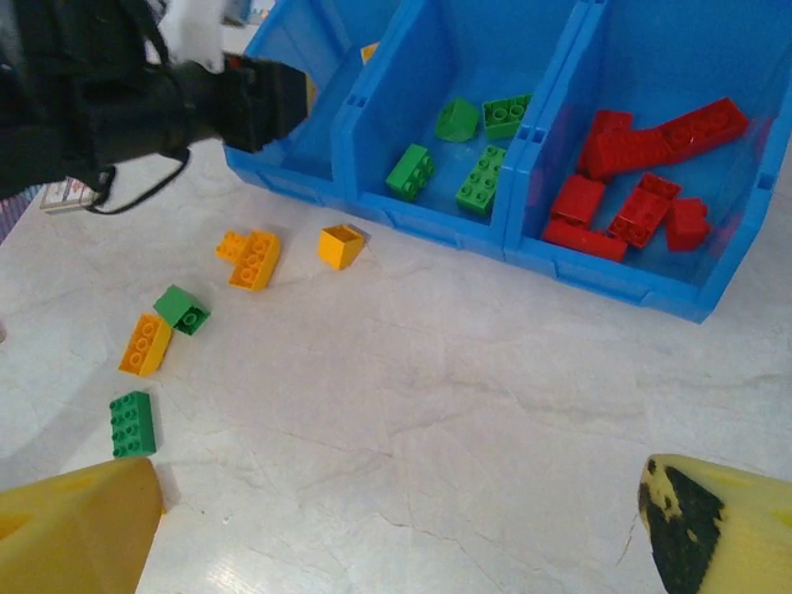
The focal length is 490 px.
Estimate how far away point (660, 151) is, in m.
0.410
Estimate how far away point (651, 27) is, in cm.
40.1
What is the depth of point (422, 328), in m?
0.444
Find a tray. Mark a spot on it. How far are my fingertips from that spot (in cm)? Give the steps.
Where the fingertips would meet: pixel (398, 482), depth ≈ 9.3 cm
Tray: pixel (421, 222), depth ≈ 42.8 cm
Forward = object depth - fingertip depth = 42.8 - 9.3 = 33.5 cm
Right of the fingertips ≈ 2.6 cm
Down from the fingertips ≈ -10.2 cm
Distance = sqrt(forward^2 + right^2 + down^2) = sqrt(33.5^2 + 2.6^2 + (-10.2)^2) = 35.1 cm
